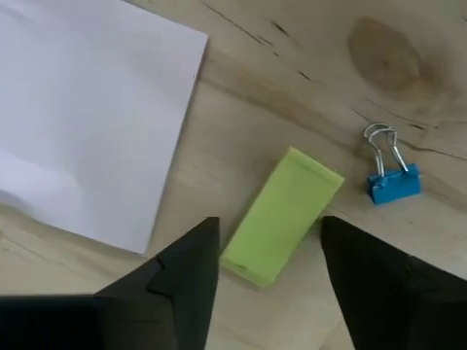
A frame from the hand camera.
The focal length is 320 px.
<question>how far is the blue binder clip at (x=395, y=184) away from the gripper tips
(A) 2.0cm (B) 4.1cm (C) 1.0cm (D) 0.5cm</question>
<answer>(B) 4.1cm</answer>
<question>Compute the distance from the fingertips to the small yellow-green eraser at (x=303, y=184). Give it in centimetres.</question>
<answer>2.0cm</answer>
